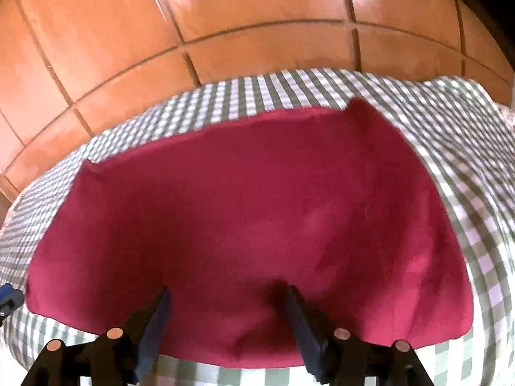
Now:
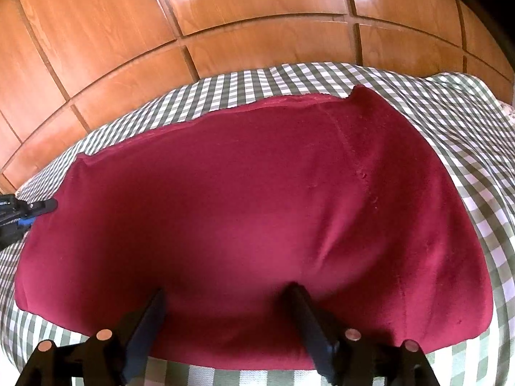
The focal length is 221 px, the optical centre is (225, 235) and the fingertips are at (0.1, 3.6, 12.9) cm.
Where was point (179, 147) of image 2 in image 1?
[182, 158]
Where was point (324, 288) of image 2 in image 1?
[317, 291]
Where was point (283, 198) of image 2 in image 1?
[281, 208]
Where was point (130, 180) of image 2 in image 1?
[138, 189]
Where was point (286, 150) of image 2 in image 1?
[284, 164]
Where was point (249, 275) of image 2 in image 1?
[249, 278]
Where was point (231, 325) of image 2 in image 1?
[234, 324]
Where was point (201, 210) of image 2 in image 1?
[204, 218]
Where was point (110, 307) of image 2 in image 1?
[119, 307]
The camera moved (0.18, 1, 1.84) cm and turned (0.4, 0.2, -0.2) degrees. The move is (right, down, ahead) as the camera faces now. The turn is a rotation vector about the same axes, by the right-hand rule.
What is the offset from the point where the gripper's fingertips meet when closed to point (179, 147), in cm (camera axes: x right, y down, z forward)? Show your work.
Match in image 1: (182, 158)
Lens distortion: too large to triangulate
Depth ≈ 19.7 cm
Right of the camera ≈ -4.4 cm
Down from the camera ≈ -8.5 cm
Offset = (right, down, depth) - fingertips = (-4.4, -8.5, 19.7) - (0.1, 3.6, 12.9) = (-4.5, -12.1, 6.8) cm
Would the fingertips close on that exact spot? no
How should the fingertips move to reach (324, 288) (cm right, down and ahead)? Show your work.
Match in image 1: (317, 291)
Lens distortion: too large to triangulate
Depth ≈ 11.1 cm
Right of the camera ≈ 5.5 cm
Down from the camera ≈ 2.9 cm
Offset = (right, down, depth) - fingertips = (5.5, 2.9, 11.1) - (0.1, 3.6, 12.9) = (5.4, -0.7, -1.8) cm
Would the fingertips close on that exact spot? no
